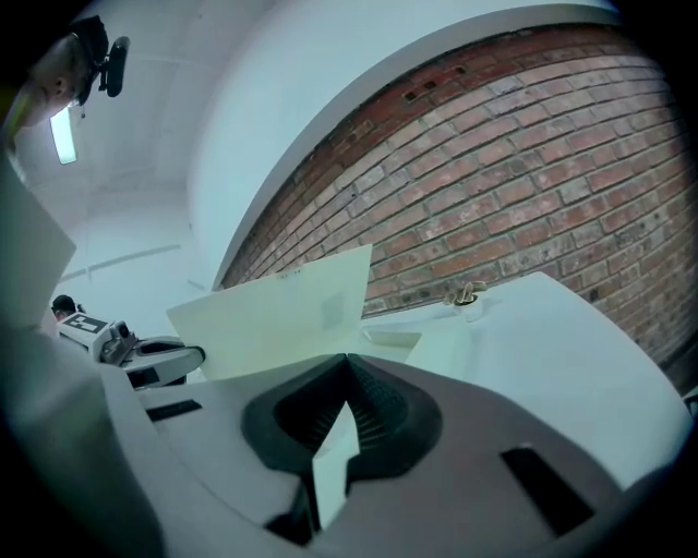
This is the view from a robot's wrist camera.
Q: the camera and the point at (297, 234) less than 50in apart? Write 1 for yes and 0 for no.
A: 1
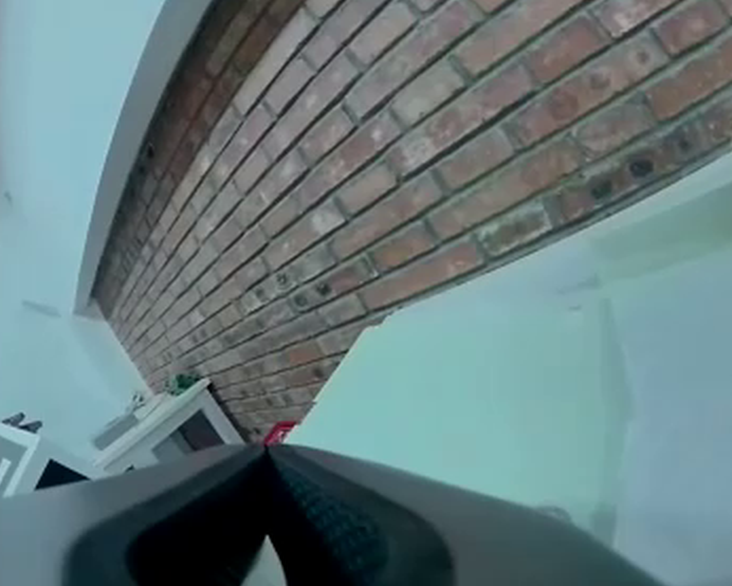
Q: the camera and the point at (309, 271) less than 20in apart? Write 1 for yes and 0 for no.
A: 0
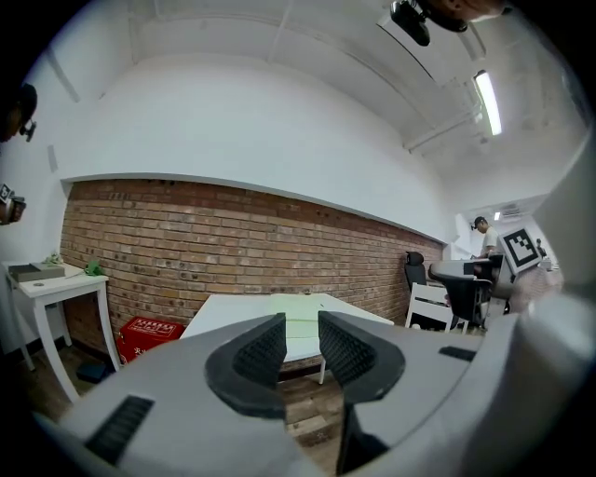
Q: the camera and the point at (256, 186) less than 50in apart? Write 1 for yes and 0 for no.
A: 1
